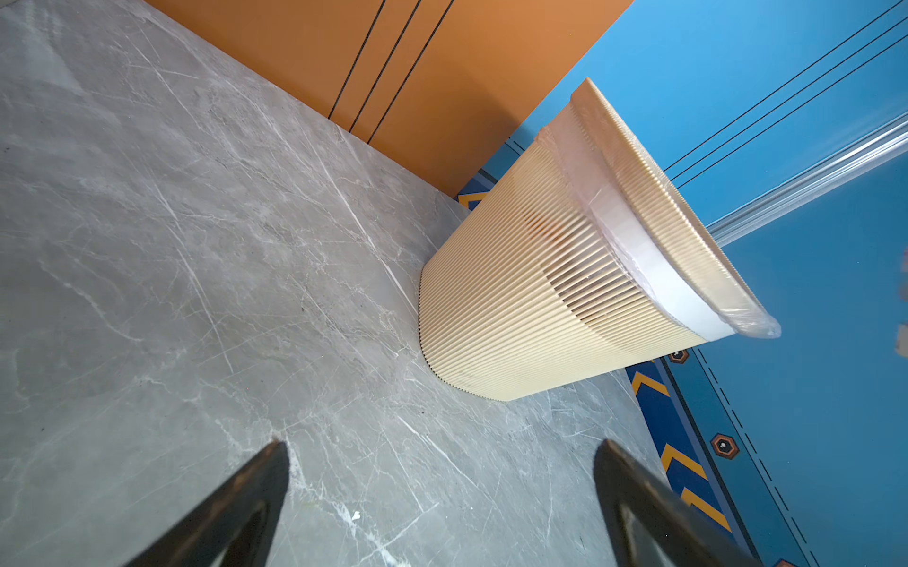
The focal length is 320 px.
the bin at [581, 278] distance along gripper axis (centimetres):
16.3
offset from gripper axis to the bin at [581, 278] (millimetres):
right by 113, then down by 26
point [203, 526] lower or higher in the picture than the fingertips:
lower
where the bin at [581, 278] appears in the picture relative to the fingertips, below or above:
above
